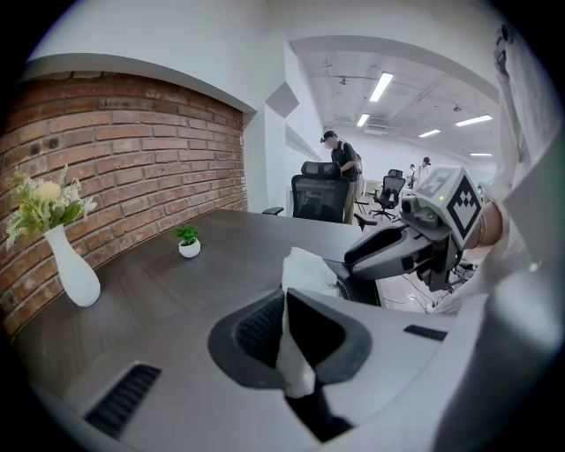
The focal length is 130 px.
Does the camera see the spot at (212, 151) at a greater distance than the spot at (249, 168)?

No

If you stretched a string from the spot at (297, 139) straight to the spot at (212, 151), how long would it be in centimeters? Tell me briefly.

167.2 cm

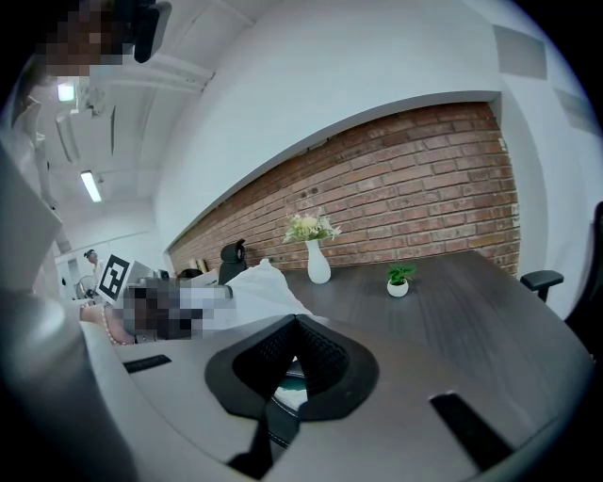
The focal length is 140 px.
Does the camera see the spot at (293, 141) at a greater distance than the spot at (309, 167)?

No

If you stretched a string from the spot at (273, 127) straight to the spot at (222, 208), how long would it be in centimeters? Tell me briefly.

86.6 cm

